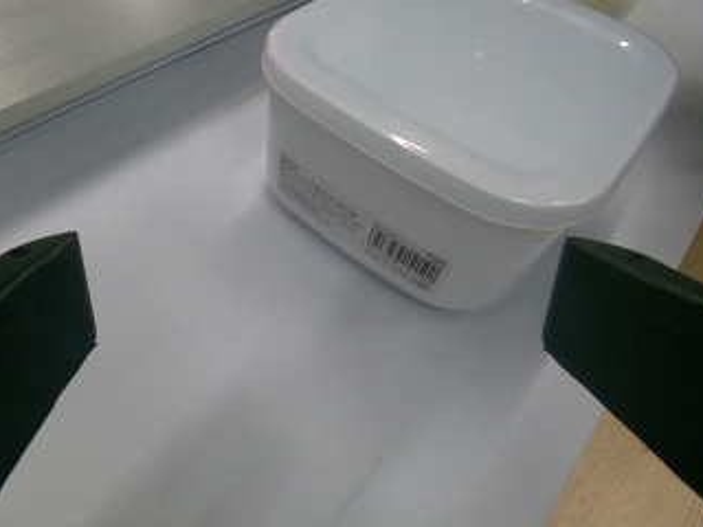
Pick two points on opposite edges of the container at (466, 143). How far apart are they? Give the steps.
Real size ~ 11.2 cm
Opposite edges: (269, 154), (635, 154)
Apparent size = 635 - 269 = 366 px
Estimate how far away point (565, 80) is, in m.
0.15
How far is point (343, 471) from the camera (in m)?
0.14
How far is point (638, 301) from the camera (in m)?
0.07
